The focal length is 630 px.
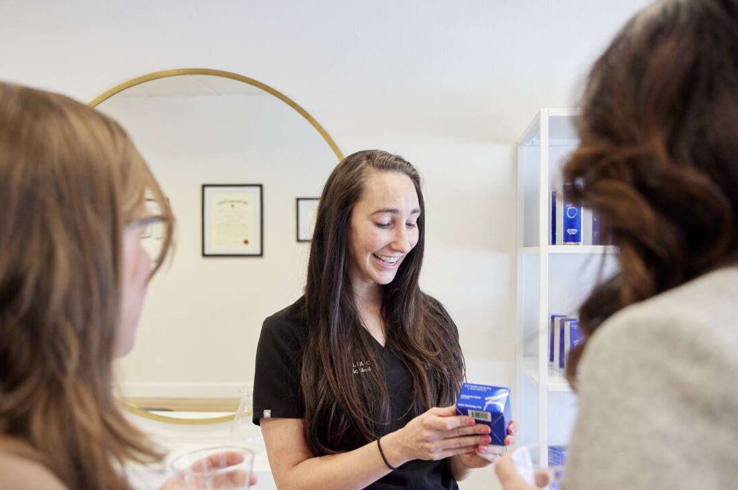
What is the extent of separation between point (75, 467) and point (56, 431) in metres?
0.05

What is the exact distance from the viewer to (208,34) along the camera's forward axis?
2.55 metres

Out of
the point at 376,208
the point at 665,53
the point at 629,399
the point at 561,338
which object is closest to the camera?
the point at 629,399

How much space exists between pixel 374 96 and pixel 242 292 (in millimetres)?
952

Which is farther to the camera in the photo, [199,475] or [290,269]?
[290,269]

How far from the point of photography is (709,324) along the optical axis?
0.46m

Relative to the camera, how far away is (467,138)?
8.20ft

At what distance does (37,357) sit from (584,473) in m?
0.53

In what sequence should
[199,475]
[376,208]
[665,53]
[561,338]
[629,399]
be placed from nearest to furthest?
[629,399], [665,53], [199,475], [376,208], [561,338]

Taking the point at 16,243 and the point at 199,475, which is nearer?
the point at 16,243

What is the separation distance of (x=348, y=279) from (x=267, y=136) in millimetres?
1096

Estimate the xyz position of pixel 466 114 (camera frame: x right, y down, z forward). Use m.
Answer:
(0.39, -0.52, 2.49)

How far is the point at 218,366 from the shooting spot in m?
2.57

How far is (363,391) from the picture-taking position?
152cm

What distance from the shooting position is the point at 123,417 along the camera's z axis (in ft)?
2.42

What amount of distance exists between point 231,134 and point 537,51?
1256 millimetres

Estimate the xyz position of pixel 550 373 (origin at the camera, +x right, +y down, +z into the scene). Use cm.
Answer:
(64, 45, 221)

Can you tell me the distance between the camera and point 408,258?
1744 mm

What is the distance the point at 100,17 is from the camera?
102 inches

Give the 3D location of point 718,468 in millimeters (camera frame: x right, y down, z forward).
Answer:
(250, 160, 447)

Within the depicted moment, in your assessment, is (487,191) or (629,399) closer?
(629,399)

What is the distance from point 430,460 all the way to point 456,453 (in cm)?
14

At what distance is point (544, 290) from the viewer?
80.8 inches
